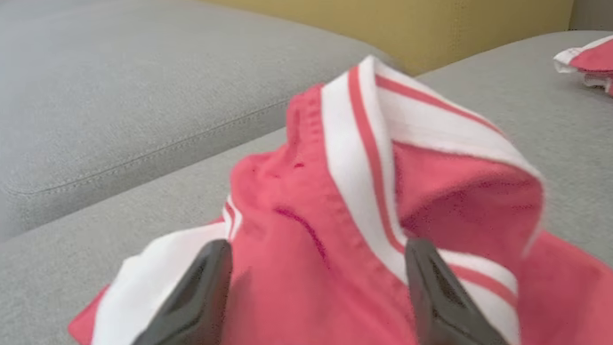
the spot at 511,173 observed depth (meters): 0.120
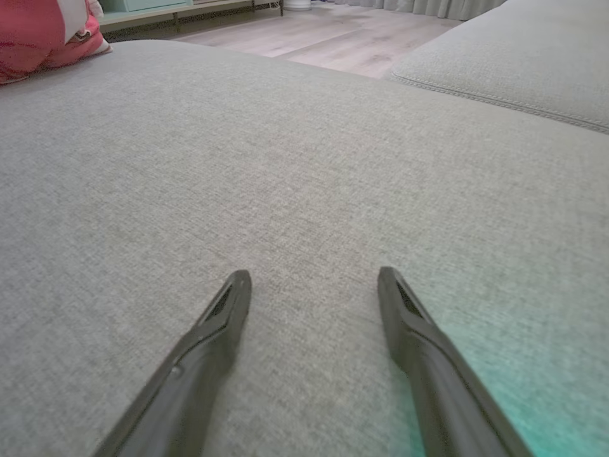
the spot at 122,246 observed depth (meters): 0.121
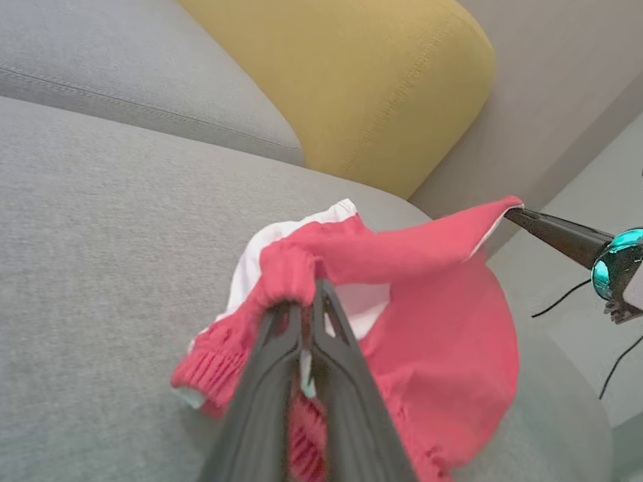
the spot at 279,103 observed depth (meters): 0.820
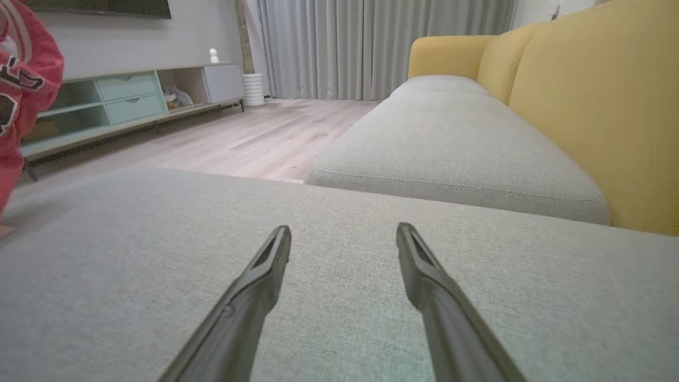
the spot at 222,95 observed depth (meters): 2.604
